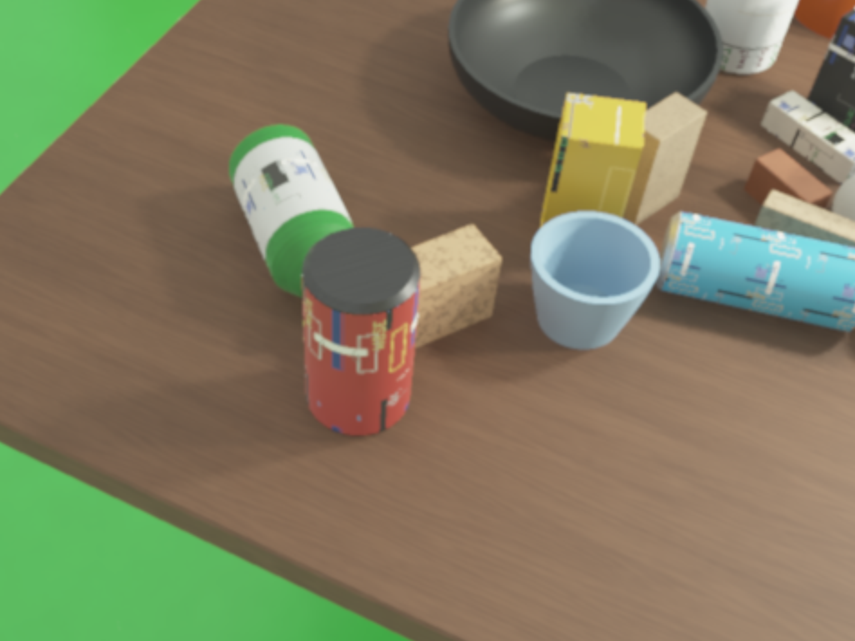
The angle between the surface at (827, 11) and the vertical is 9°.
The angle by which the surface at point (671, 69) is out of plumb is 57°.
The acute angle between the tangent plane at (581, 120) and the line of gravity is 90°.
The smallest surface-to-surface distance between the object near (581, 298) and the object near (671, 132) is 61 mm.
